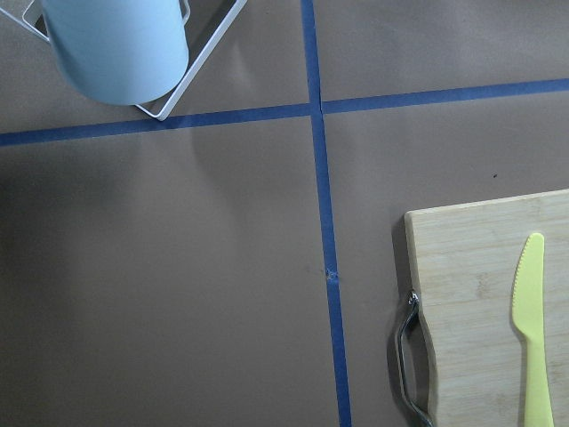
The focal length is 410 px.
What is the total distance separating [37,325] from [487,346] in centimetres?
35.8

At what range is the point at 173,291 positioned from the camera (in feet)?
1.097

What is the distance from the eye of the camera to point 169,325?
33.5 centimetres

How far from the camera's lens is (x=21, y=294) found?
334 millimetres

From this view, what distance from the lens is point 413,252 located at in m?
0.320

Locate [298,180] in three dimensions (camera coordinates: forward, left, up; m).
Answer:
(0.332, -0.011, 0.029)

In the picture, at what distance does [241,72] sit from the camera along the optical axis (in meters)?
0.331

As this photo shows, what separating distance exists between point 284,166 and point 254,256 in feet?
0.250

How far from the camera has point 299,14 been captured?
0.329 metres

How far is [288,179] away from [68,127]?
0.597ft

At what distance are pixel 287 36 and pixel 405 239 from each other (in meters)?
0.188

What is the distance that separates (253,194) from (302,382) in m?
0.157

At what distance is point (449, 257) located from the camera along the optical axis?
0.318m

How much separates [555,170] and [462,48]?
0.122 m

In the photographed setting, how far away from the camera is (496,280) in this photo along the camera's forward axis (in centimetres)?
31.8

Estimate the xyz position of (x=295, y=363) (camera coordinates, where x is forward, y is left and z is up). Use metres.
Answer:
(0.335, -0.009, -0.120)

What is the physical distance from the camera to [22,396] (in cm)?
33.6

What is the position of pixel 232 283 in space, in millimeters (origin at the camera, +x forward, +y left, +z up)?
(334, 42, -54)
